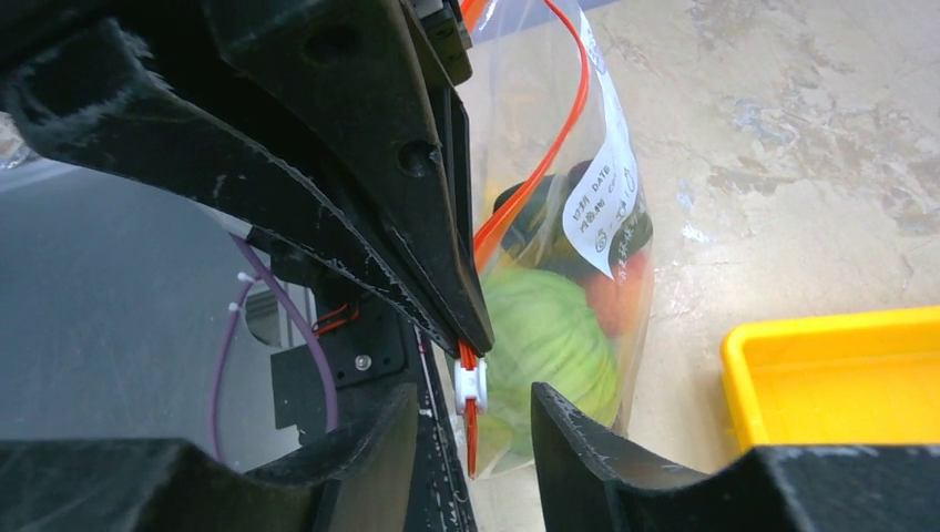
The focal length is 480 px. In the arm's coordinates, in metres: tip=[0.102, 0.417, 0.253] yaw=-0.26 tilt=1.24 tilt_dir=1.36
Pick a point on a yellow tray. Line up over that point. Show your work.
Yellow tray: pixel (830, 379)
Spot straight below the gripper: (470, 390)
Error right in the image ≈ 0.234 m
Error up in the image ≈ 0.059 m
Image right, in the arm's axes = (cos(yaw), sin(yaw)) = (cos(-0.26), sin(-0.26)) = (0.966, -0.257)
Image up, in the arm's axes = (-sin(yaw), cos(yaw)) = (0.257, 0.966)
Move = error right * image right + error up * image up = 0.234 * (0.966, -0.257) + 0.059 * (0.257, 0.966) = (0.241, -0.003) m
Target = tip + move = (0.102, 0.417) + (0.241, -0.003) = (0.343, 0.414) m
Length of the move = sqrt(0.241^2 + (-0.003)^2) = 0.241 m
Lined up to begin with (within 0.02 m)? 0.241 >= 0.02, so no
